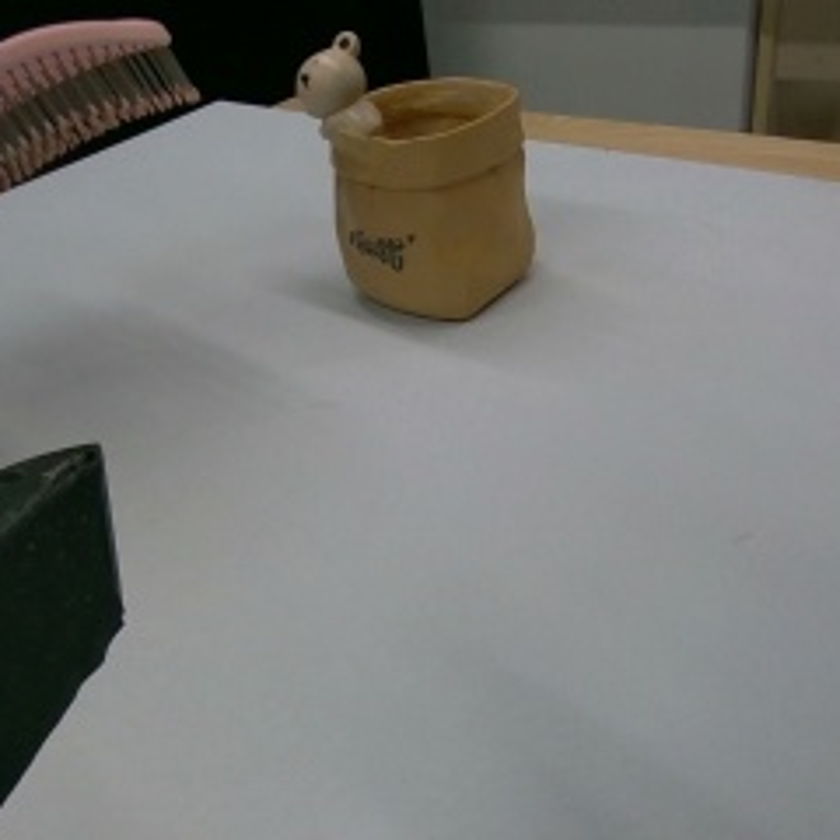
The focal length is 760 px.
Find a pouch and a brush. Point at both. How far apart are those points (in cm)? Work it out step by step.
Pouch: pixel (435, 194), depth ≈ 27.9 cm
Brush: pixel (15, 120), depth ≈ 25.3 cm
Offset across the image ≈ 14.3 cm
Depth offset = 27.9 - 25.3 = 2.6 cm
Distance = sqrt(offset across the image^2 + depth offset^2) = sqrt(14.3^2 + 2.6^2) = 14.5 cm
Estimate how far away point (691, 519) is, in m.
0.209
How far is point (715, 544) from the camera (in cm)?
20.1
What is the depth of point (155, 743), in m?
0.184
